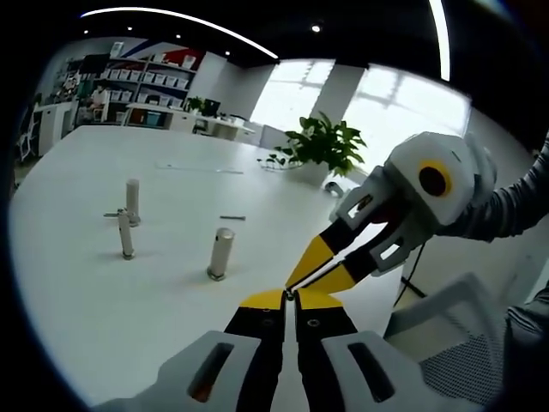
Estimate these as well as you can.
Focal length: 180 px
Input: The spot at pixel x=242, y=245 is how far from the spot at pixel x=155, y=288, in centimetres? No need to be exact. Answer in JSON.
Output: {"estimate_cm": 15}
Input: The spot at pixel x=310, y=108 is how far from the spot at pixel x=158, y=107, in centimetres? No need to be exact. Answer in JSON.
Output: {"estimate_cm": 291}
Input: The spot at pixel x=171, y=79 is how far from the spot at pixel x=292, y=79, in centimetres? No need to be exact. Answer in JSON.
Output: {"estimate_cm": 319}
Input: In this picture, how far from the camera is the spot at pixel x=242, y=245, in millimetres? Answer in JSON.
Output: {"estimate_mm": 277}
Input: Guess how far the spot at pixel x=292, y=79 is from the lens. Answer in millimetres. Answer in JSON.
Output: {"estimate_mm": 3354}
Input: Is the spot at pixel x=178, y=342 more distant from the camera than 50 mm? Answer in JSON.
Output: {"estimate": true}
